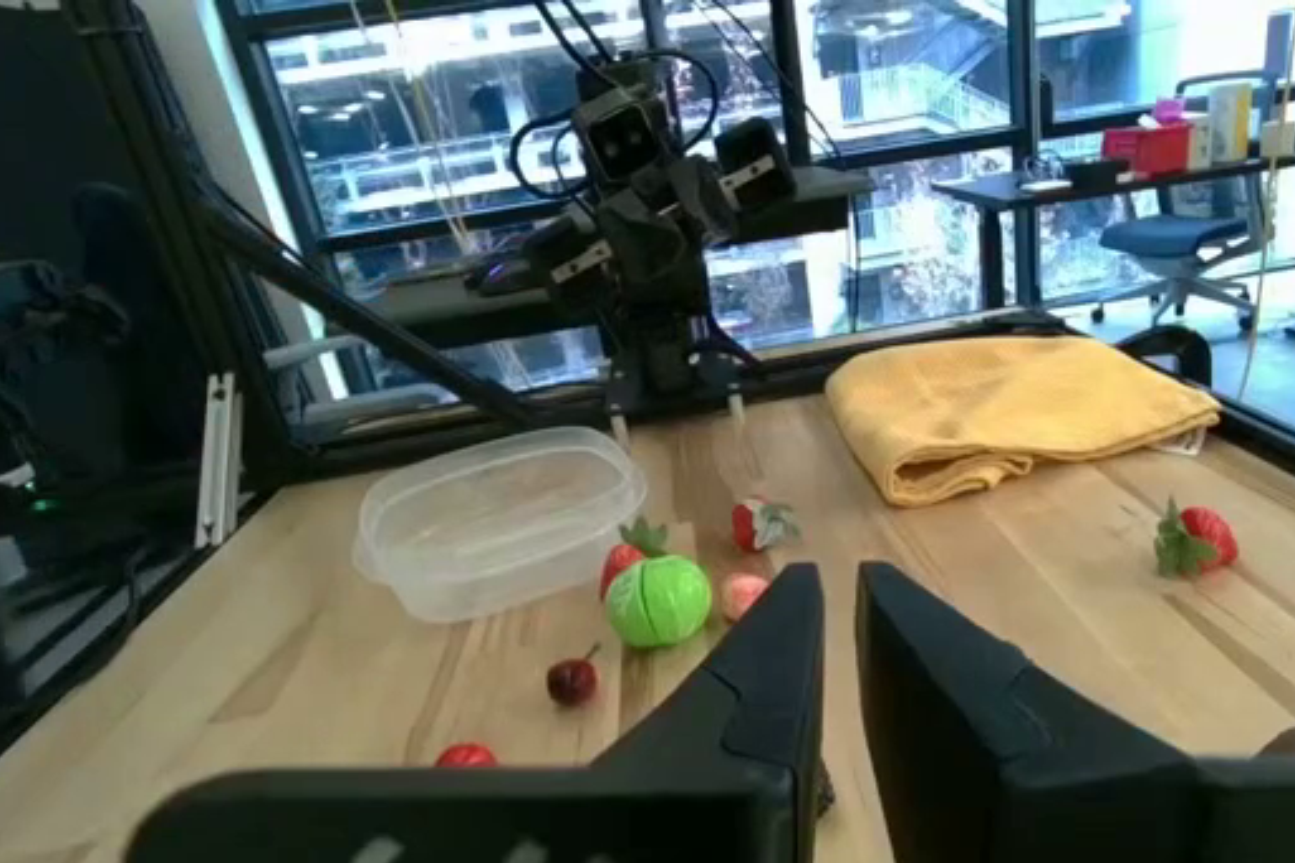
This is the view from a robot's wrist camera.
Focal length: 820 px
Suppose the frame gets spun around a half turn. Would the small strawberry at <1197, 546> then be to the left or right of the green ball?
left

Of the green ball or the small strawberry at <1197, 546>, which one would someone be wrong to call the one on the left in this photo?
the small strawberry

